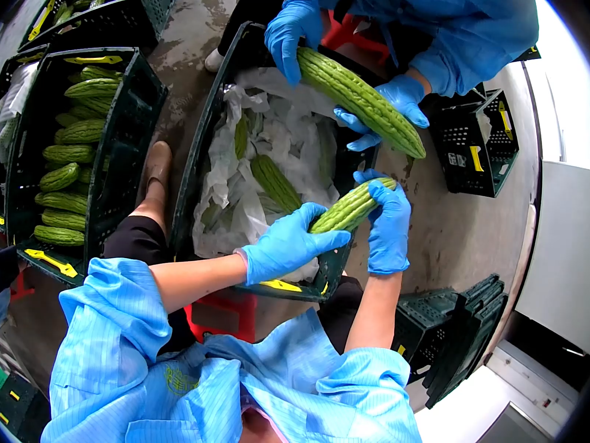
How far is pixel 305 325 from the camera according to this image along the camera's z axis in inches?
16.72

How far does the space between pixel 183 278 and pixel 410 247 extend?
100.3cm

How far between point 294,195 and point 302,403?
1.640ft

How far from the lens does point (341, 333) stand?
1.227 feet

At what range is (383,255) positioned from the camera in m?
0.300

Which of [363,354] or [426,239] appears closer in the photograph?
[363,354]

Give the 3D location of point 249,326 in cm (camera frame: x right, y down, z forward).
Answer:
(-14.0, 32.9, 64.7)

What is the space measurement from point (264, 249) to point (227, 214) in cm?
38.1

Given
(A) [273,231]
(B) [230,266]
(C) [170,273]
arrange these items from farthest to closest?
(A) [273,231] > (B) [230,266] > (C) [170,273]

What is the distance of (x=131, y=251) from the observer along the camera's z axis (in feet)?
0.838

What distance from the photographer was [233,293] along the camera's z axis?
657 mm

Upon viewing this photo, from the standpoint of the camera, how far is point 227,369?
8.71 inches

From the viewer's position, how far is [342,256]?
0.530 metres

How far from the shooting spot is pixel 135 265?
0.208 metres

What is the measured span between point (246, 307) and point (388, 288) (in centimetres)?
48.7

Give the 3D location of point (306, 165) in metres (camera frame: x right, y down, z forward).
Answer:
(0.034, -0.165, 0.660)

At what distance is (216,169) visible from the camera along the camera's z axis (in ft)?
1.645

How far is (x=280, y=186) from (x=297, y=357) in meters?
0.424

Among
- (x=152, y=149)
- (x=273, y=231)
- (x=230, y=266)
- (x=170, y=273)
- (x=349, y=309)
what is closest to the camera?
(x=170, y=273)

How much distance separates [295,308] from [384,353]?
0.572m

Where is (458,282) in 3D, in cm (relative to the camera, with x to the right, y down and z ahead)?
(109.2, 39.5, 119.0)

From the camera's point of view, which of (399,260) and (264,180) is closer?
(399,260)
